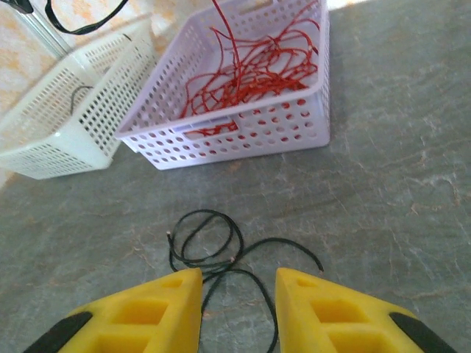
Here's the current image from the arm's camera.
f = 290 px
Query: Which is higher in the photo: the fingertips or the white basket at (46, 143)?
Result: The white basket at (46, 143).
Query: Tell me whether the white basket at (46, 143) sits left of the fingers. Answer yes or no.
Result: Yes.
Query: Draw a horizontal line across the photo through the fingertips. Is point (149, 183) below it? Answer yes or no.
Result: No.
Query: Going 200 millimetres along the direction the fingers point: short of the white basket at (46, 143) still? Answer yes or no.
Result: Yes.
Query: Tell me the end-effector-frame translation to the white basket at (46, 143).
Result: 257 millimetres to the left / 57 millimetres down / 293 millimetres forward.
